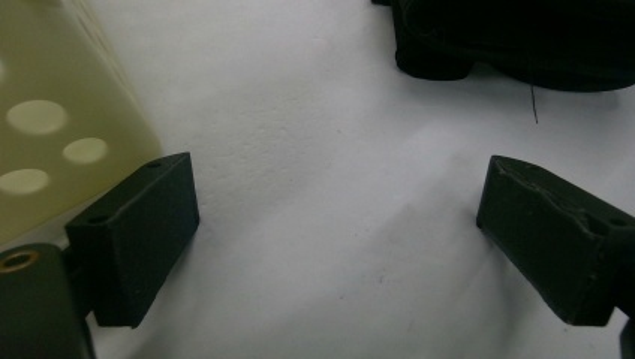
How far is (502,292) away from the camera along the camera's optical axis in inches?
3.58

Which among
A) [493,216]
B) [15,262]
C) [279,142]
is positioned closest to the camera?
[15,262]

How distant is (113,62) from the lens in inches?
4.06

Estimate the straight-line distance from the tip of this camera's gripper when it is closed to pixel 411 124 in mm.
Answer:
31

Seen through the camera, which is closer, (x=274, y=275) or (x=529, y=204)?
(x=529, y=204)

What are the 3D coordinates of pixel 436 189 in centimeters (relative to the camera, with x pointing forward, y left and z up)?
(10.4, -3.8, -0.3)

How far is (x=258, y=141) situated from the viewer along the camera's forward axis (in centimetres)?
11.0

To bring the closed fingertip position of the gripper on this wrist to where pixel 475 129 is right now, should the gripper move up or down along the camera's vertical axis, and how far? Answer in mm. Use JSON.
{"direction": "up", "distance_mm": 20}

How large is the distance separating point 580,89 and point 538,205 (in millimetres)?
83

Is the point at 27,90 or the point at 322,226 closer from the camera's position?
the point at 27,90

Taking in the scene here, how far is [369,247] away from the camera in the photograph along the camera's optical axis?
0.314 feet

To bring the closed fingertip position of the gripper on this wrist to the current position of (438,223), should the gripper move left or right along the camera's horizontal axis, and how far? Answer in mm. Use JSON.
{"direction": "right", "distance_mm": 27}

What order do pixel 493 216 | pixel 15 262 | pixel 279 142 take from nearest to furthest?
1. pixel 15 262
2. pixel 493 216
3. pixel 279 142

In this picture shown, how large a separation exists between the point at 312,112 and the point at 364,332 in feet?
0.236

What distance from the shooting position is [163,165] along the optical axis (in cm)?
8.1

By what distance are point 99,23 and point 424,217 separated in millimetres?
145

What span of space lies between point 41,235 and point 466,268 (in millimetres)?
122

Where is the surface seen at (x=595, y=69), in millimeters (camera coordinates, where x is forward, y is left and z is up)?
(103, -89, 35)

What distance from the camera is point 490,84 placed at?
123 millimetres

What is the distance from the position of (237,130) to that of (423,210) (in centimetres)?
6.7

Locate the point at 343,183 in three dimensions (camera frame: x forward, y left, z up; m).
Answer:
(0.104, -0.008, -0.001)

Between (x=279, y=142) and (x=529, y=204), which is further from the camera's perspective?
(x=279, y=142)

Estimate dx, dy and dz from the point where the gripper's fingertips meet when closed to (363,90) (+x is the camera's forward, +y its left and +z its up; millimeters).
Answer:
(8, -7, 35)

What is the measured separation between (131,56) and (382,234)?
114mm

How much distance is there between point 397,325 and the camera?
0.285 ft

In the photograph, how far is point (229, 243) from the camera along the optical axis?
0.095 meters

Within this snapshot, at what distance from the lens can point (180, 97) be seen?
0.117m
